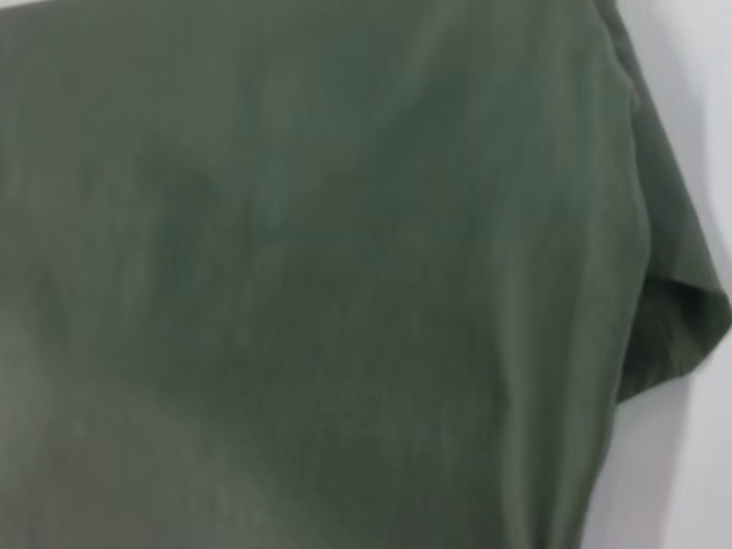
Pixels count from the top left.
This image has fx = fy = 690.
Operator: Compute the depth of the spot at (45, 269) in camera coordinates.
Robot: roughly 28.5 cm
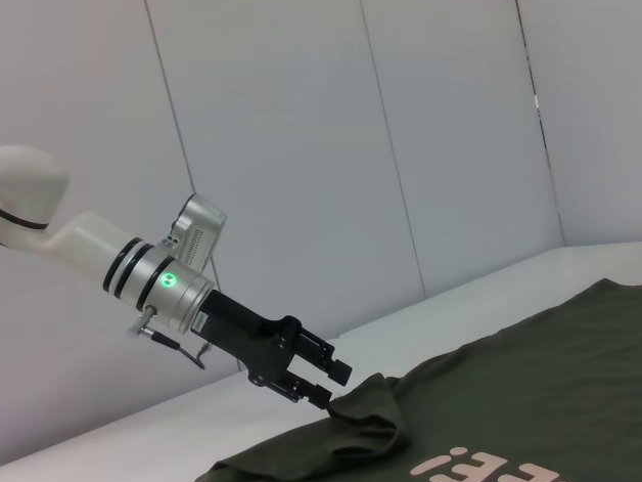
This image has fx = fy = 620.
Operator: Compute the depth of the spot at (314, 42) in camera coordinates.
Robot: roughly 104.8 cm
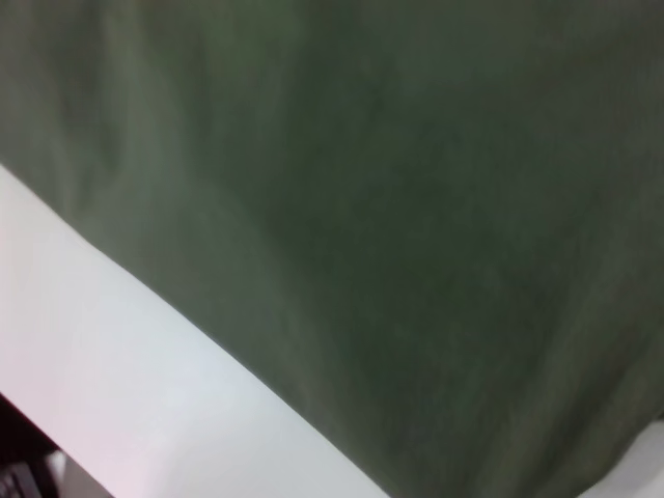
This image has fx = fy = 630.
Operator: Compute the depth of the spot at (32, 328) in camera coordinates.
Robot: roughly 38.5 cm
